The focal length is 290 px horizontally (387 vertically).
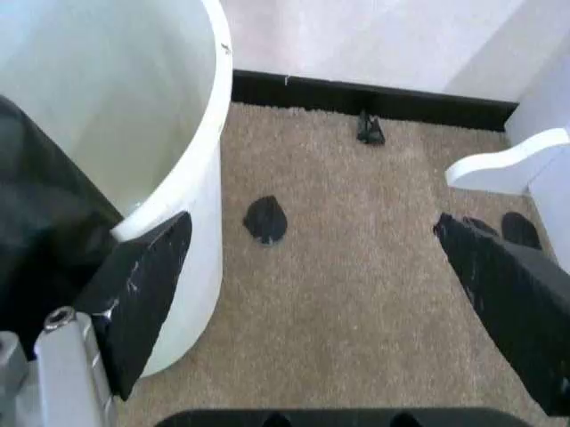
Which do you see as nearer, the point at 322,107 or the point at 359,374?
the point at 359,374

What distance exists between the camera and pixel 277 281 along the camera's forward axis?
409mm

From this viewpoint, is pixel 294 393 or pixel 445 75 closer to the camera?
pixel 294 393

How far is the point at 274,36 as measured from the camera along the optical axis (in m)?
0.461

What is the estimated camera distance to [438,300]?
421mm

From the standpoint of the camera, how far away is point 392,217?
0.466 meters

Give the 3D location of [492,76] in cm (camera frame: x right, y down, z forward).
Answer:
(35.4, -17.6, 48.3)

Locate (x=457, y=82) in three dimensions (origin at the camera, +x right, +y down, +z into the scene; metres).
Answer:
(0.302, -0.172, 0.494)

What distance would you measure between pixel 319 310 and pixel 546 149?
38.9 cm

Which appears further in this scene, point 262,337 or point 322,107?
point 322,107

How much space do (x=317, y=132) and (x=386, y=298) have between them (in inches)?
9.59

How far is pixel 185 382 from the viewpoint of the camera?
352 mm

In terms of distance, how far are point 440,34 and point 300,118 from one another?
240mm

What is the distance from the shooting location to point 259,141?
1.650 ft

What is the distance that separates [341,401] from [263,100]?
15.27 inches

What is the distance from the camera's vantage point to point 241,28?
458mm

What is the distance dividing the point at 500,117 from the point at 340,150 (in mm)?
303

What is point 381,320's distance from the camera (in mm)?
402

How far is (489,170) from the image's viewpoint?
0.476 meters

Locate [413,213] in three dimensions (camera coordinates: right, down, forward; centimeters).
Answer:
(21.6, -0.2, 47.3)

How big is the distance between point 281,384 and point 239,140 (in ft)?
0.982
